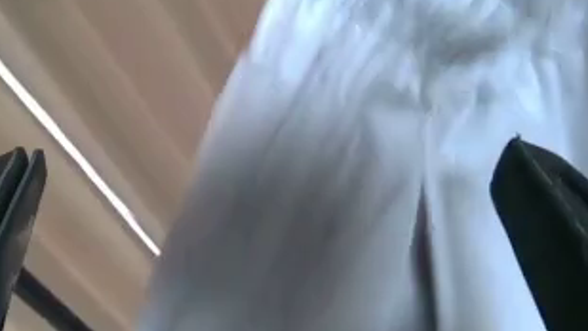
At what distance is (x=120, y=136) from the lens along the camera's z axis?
2.501ft

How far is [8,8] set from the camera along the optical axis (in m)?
0.615

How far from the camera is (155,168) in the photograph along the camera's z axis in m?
0.818

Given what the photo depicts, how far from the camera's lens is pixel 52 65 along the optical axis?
0.668 meters

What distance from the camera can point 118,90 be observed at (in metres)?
0.734

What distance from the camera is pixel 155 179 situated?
2.709 feet

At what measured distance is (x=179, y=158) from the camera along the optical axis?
85.2cm
